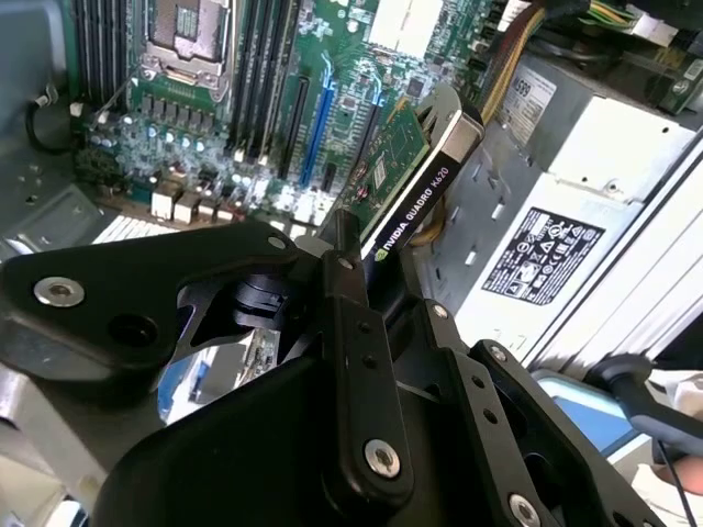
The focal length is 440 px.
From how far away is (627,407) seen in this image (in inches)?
19.88

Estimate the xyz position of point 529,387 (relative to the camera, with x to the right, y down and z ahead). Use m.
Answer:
(0.044, 0.030, 0.105)

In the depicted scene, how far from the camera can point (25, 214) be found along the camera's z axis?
0.311 m

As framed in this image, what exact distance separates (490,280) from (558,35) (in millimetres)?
191

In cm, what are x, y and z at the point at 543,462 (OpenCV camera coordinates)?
(4.1, 4.3, 9.2)

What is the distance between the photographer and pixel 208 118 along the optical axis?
366mm

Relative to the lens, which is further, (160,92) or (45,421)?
(160,92)

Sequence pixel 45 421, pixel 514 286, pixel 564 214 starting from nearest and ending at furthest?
pixel 45 421 < pixel 564 214 < pixel 514 286

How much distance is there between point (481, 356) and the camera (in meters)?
0.113

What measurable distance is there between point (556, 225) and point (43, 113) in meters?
0.386

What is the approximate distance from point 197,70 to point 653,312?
561 mm

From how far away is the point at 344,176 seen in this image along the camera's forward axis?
1.302 ft

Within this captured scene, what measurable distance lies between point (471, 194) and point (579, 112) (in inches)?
4.33

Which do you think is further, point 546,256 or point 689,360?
point 689,360

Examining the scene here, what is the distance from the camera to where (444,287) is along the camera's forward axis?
13.20 inches

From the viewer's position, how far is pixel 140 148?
0.387 m

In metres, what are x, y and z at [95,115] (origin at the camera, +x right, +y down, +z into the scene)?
(-0.218, -0.125, 0.367)

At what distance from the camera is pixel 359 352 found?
83mm

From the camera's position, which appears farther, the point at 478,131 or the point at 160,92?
the point at 160,92

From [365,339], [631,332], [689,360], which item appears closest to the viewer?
[365,339]

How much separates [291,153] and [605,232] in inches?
9.93

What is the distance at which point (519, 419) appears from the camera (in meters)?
0.101

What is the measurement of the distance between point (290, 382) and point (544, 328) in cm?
27.1
